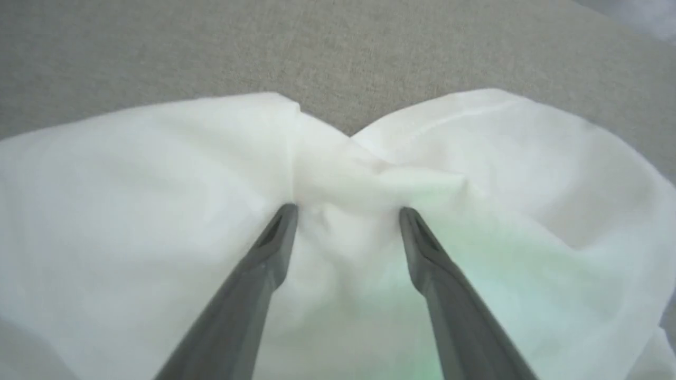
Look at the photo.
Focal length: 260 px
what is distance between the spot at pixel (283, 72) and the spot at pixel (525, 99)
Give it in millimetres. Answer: 128 millimetres
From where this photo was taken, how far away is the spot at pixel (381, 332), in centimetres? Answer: 10.0 centimetres
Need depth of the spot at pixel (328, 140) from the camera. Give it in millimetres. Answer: 110 millimetres
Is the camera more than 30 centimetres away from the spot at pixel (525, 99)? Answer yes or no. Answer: no
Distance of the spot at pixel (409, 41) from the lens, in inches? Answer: 5.4 inches
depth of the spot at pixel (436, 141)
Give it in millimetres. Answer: 122 millimetres
